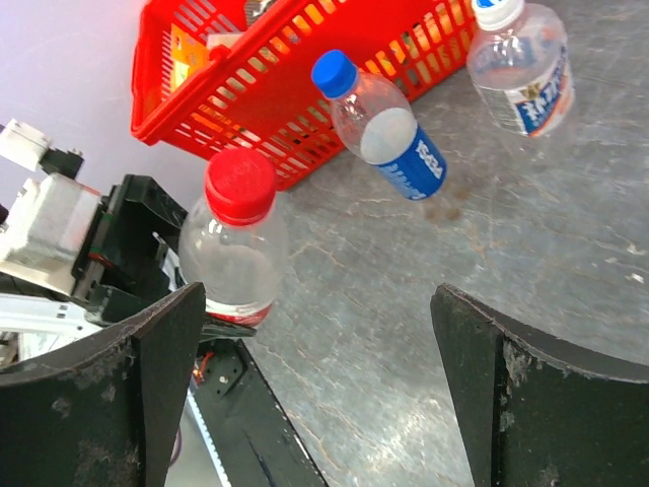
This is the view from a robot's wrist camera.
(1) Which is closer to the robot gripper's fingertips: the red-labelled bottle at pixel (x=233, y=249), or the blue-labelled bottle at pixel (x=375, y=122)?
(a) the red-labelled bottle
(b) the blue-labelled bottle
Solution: a
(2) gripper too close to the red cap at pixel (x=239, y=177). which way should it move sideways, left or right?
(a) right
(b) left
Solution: a
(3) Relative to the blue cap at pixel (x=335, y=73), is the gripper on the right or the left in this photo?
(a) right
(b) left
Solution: b
